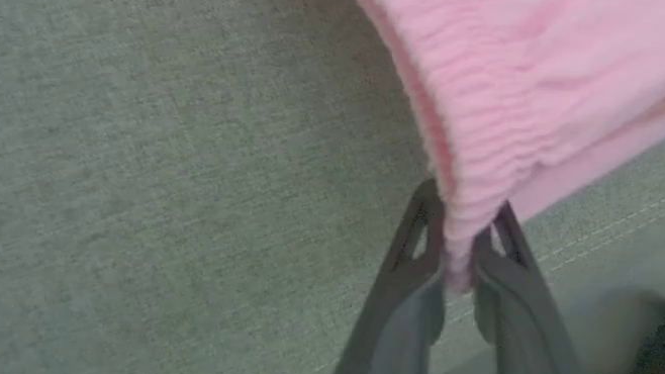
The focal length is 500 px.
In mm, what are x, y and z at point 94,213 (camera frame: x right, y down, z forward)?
(-62, 7, 146)

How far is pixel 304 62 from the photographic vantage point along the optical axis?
0.151 meters

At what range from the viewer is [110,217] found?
5.77 inches

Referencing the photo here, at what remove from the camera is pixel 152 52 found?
14.7 cm

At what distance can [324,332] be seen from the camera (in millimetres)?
155

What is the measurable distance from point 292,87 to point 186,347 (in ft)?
0.259

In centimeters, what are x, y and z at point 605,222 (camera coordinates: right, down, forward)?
(9.9, 1.4, 16.6)

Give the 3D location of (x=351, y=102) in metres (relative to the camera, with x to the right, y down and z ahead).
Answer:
(0.006, -0.026, 0.153)

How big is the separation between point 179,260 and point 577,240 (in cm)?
12.9

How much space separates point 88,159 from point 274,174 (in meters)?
0.047

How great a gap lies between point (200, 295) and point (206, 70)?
0.208 feet

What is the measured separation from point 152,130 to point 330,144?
48mm

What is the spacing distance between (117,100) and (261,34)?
4.2cm

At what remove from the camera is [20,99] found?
0.472 feet

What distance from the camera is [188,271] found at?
0.490ft

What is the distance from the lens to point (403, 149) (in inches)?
6.09

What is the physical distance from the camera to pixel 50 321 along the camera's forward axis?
0.477 feet

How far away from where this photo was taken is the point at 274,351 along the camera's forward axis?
0.505ft
